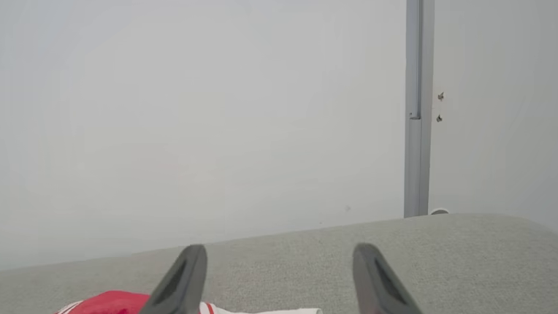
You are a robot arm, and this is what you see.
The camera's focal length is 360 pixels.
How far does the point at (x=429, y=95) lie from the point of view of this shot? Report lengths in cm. 64.5 centimetres
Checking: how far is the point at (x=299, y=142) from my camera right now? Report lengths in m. 0.608 metres
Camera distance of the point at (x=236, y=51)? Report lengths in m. 0.561 metres
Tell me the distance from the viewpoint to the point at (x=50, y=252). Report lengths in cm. 62.3 centimetres
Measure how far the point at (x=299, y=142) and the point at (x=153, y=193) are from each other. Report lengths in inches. 10.3 inches
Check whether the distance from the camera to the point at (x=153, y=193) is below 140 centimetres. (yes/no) yes
